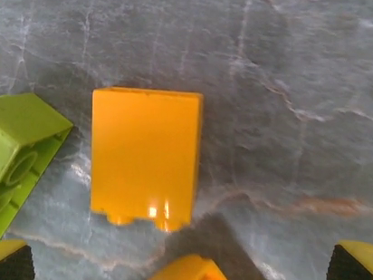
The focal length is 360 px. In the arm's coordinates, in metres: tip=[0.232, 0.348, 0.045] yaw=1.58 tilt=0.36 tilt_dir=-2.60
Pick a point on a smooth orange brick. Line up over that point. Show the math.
Smooth orange brick: pixel (146, 156)
Where the gripper would land: (195, 214)
Error right in the picture: about -0.013 m
Error up in the picture: about 0.024 m
Picture right, in the arm's axes = (cos(yaw), sin(yaw)) = (cos(1.58), sin(1.58)) = (-0.009, 1.000)
Picture up, in the arm's axes = (-sin(yaw), cos(yaw)) = (-1.000, -0.009)
Move = error right * picture right + error up * picture up = -0.013 * (-0.009, 1.000) + 0.024 * (-1.000, -0.009) = (-0.024, -0.013) m
Goal = tip + move = (0.232, 0.348) + (-0.024, -0.013) = (0.208, 0.335) m
Length of the move = sqrt((-0.024)^2 + (-0.013)^2) = 0.027 m
Lined up before the move (within 0.02 m)? 0.027 >= 0.02, so no
